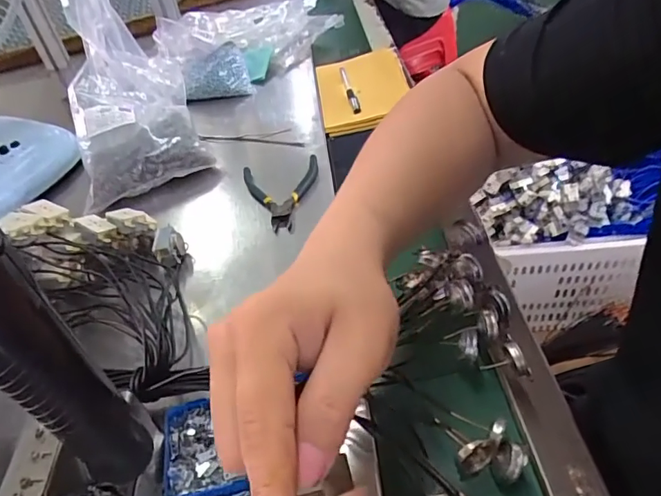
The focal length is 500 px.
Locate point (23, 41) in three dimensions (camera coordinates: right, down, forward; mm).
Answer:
(-655, -441, 1017)

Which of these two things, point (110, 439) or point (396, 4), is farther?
point (396, 4)

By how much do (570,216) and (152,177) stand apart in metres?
0.903

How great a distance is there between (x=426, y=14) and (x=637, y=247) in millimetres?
941

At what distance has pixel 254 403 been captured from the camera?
0.577 feet

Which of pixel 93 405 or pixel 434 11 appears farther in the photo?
pixel 434 11

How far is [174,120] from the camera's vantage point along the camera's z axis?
64.6 cm

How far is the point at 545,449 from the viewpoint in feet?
1.162

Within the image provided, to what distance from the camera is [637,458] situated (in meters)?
0.360

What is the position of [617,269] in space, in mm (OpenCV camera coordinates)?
(630, 48, 1165)

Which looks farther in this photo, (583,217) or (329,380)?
(583,217)

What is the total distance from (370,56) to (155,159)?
1.411ft

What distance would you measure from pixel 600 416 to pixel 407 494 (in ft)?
0.566

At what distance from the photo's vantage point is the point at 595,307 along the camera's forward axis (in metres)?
1.233

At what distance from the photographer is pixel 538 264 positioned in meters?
1.141

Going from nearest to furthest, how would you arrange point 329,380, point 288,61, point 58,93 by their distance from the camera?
point 329,380
point 288,61
point 58,93

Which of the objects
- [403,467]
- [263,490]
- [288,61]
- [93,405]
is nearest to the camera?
[263,490]

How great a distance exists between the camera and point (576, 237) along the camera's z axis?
1124mm

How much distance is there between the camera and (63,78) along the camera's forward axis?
104.0 cm

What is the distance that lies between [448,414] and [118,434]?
21.7 centimetres

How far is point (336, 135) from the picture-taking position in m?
0.684

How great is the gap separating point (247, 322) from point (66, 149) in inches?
24.70

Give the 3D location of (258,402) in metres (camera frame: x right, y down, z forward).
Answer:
(-0.026, 0.055, 0.175)
